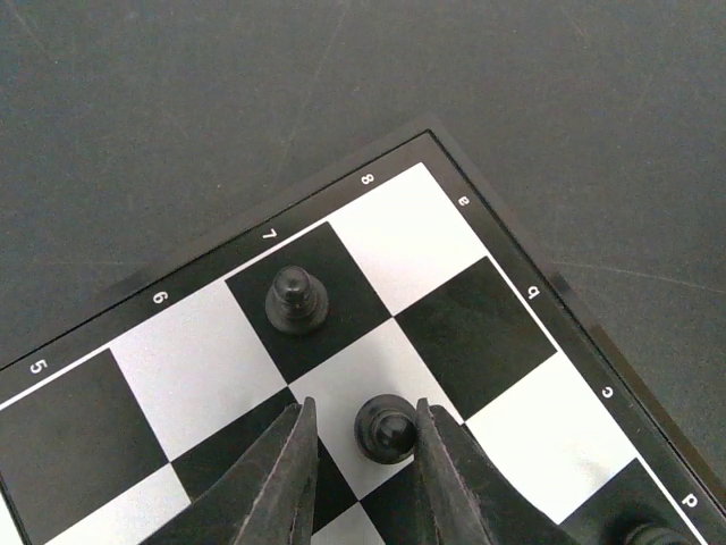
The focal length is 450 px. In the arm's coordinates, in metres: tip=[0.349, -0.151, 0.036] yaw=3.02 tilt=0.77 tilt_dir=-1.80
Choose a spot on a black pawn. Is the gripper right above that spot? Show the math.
Black pawn: pixel (386, 429)
Spot straight below the gripper: (367, 429)
Gap right in the image ≈ 0.003 m
Gap up in the image ≈ -0.001 m
Image right, in the arm's axes = (cos(yaw), sin(yaw)) = (cos(3.02), sin(3.02)) = (-0.993, 0.121)
Image up, in the arm's axes = (-sin(yaw), cos(yaw)) = (-0.121, -0.993)
Move = gap right * image right + gap up * image up = 0.003 * (-0.993, 0.121) + (-0.001) * (-0.121, -0.993) = (-0.003, 0.001) m
Goal = tip + move = (0.349, -0.151) + (-0.003, 0.001) = (0.346, -0.150) m
Length of the move = sqrt((-0.003)^2 + 0.001^2) = 0.003 m
Lined up (within 0.02 m)? 0.003 < 0.02, so yes
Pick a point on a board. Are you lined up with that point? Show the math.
Board: pixel (420, 227)
Spot straight below the gripper: (367, 429)
Gap right in the image ≈ 0.015 m
Gap up in the image ≈ 0.052 m
Image right, in the arm's axes = (cos(yaw), sin(yaw)) = (cos(3.02), sin(3.02)) = (-0.993, 0.121)
Image up, in the arm's axes = (-sin(yaw), cos(yaw)) = (-0.121, -0.993)
Move = gap right * image right + gap up * image up = 0.015 * (-0.993, 0.121) + 0.052 * (-0.121, -0.993) = (-0.021, -0.050) m
Goal = tip + move = (0.349, -0.151) + (-0.021, -0.050) = (0.328, -0.201) m
Length of the move = sqrt((-0.021)^2 + (-0.050)^2) = 0.054 m
Lined up (within 0.02 m)? 0.054 >= 0.02, so no
